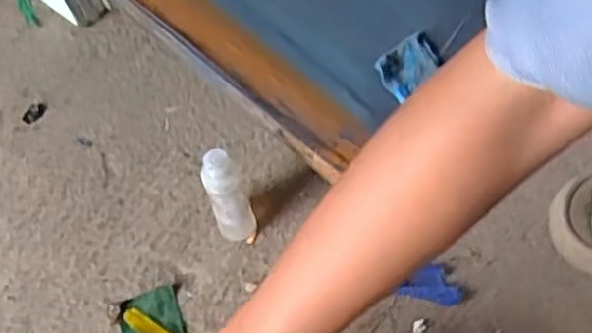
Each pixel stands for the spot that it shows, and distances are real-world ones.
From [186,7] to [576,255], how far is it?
0.38 meters

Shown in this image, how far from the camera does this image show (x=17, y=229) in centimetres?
68.1

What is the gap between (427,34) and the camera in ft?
2.28

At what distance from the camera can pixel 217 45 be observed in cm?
64.0

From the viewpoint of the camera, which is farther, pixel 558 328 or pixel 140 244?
pixel 140 244

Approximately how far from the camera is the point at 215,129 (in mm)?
729

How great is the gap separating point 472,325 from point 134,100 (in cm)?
37.9

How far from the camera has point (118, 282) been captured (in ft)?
2.12

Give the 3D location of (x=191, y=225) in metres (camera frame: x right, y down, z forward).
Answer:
(-0.090, 0.051, 0.669)

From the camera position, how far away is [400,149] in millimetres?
325

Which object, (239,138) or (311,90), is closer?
(311,90)

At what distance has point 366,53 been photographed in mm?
669

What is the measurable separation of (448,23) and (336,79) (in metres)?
0.13

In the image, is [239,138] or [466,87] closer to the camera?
[466,87]

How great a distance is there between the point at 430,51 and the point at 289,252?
1.242ft

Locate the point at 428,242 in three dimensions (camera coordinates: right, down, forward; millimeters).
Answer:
(59, 34, 337)

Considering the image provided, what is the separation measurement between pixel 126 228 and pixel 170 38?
16.8 cm

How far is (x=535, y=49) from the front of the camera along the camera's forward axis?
0.28 m

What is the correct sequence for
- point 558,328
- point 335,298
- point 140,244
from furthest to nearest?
1. point 140,244
2. point 558,328
3. point 335,298

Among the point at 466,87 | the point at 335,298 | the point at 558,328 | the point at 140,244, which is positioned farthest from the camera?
the point at 140,244

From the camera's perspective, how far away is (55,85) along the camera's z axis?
761mm

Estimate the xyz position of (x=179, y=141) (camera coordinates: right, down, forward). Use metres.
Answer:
(-0.109, -0.023, 0.721)

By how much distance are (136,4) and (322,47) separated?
0.16 metres
